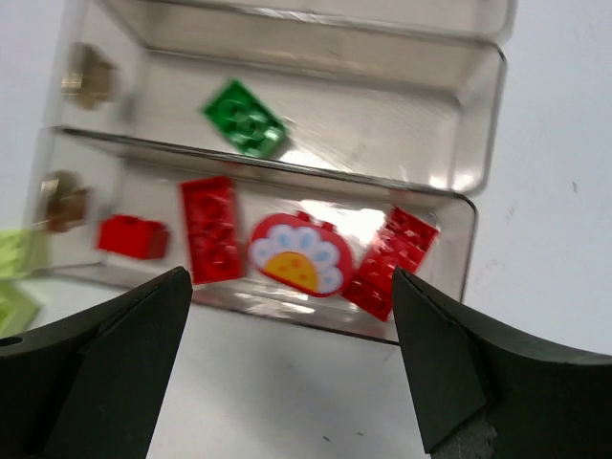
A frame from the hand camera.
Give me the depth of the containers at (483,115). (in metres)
about 0.207 metres
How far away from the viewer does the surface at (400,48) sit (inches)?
about 8.0 inches
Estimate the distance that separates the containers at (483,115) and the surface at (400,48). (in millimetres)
about 59 millimetres
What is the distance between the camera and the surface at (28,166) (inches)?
about 10.5 inches
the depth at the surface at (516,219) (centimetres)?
about 24.1 centimetres
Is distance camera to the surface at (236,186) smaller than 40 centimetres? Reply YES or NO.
YES
